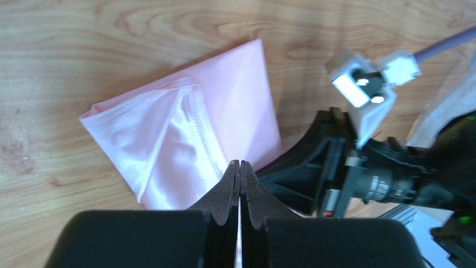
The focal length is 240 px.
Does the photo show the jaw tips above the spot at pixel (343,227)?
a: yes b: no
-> a: yes
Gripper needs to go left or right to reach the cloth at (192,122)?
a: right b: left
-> b: left
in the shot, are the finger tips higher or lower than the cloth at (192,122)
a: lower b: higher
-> a: lower
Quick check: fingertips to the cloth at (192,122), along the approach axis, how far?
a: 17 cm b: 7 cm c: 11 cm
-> b: 7 cm
